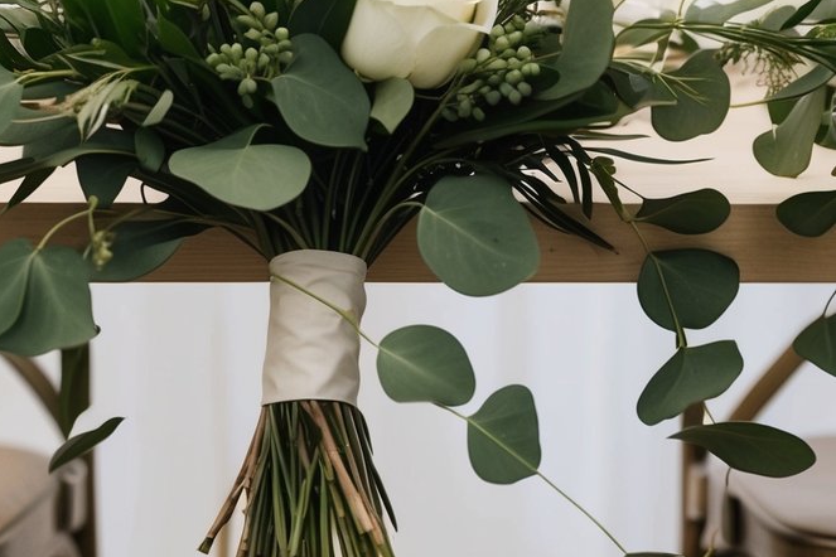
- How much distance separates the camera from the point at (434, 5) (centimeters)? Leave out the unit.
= 146.7
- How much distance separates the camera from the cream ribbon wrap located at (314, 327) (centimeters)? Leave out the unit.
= 151.6
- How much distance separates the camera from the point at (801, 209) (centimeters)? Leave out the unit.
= 155.8
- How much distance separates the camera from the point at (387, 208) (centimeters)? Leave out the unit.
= 153.3
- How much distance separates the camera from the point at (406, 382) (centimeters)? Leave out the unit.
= 144.0
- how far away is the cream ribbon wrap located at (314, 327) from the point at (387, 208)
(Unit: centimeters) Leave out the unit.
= 8.3
